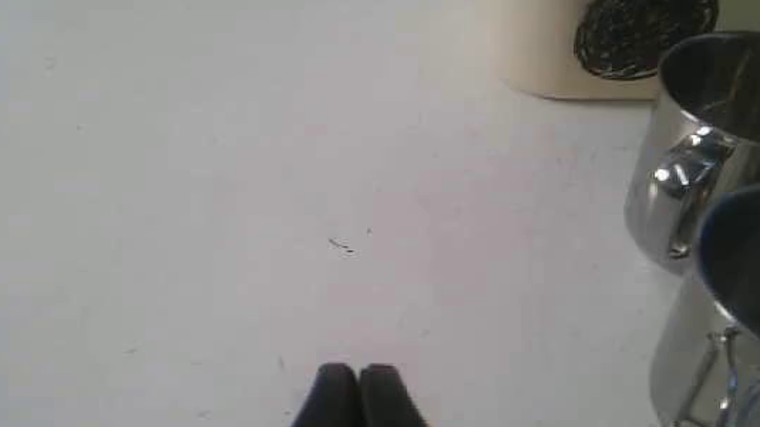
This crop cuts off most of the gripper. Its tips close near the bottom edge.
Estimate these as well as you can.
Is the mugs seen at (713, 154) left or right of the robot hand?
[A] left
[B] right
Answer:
[B] right
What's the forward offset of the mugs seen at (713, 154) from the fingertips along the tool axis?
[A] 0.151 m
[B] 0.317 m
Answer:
[A] 0.151 m
